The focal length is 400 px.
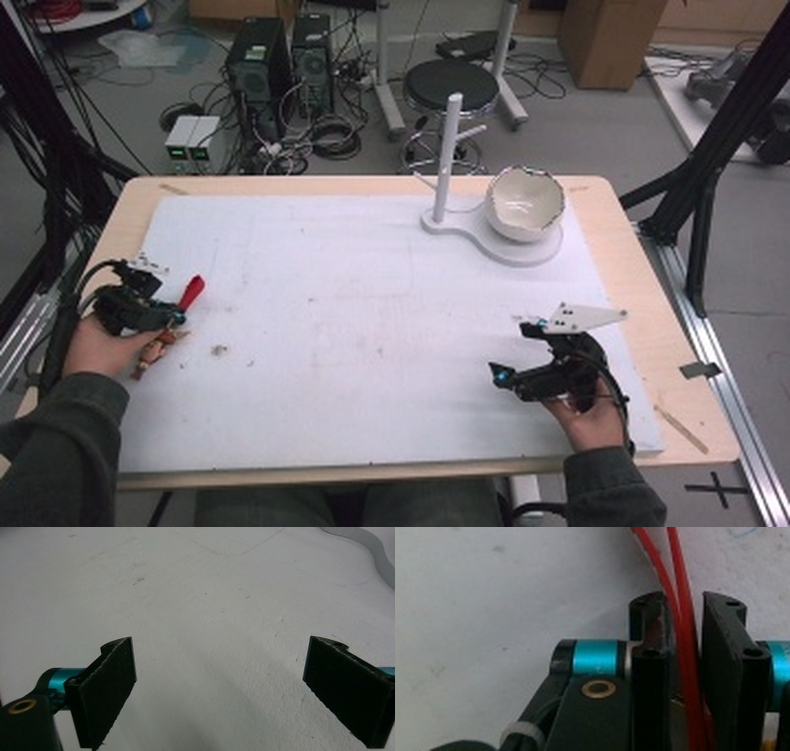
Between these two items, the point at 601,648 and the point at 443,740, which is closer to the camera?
the point at 601,648

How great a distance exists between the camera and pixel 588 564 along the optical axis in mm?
121

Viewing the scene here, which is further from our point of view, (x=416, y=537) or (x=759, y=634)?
(x=416, y=537)

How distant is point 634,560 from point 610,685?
0.06 metres

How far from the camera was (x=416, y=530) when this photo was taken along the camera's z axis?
133 millimetres

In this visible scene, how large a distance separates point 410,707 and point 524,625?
0.131 feet

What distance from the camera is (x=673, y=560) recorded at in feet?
0.31

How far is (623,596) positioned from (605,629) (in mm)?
11

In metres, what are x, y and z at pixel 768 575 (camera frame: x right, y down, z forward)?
(0.051, -0.018, 0.110)

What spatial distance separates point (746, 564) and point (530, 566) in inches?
2.57

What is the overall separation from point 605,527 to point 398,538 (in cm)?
6.7

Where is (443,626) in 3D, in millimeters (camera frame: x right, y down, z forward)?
(-44, -4, 126)

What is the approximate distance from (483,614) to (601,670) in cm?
5.9

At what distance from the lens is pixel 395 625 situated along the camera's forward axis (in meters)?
0.13

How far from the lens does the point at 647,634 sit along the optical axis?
0.08 metres

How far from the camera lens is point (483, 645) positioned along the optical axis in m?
0.12

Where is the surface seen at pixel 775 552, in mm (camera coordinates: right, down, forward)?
(54, -26, 111)

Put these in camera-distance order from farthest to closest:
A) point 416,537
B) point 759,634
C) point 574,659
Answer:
1. point 416,537
2. point 759,634
3. point 574,659

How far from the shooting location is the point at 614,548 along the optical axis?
0.394 ft

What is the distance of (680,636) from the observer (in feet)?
0.29

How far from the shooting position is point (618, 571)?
0.12 meters

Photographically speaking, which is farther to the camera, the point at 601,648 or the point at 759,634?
the point at 759,634

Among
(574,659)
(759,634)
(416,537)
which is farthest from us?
(416,537)
